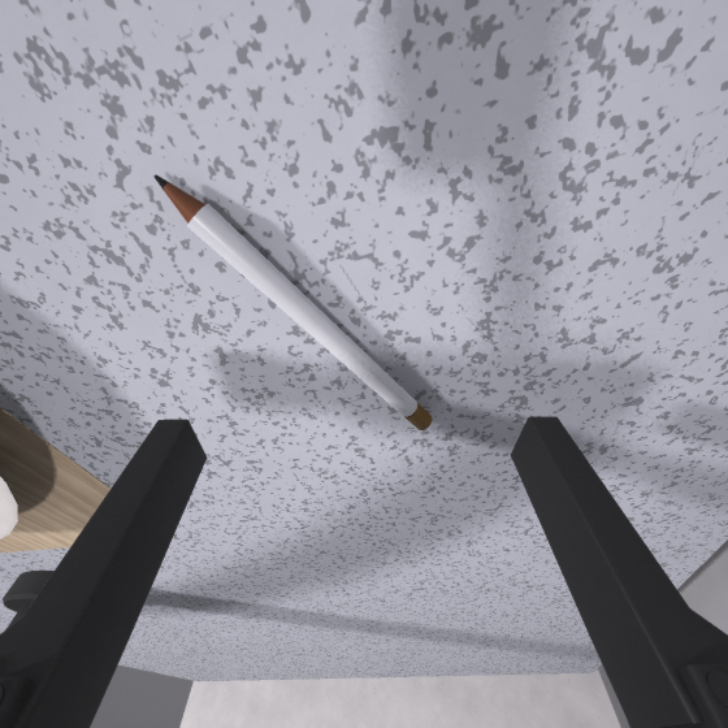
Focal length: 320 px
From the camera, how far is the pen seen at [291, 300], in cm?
10.1 centimetres
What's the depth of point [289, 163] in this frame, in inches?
3.3 inches
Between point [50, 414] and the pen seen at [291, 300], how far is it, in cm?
13.9 centimetres
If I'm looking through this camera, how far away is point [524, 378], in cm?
13.2 centimetres
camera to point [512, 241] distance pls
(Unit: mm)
96 millimetres
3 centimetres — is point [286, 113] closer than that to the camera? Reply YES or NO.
NO
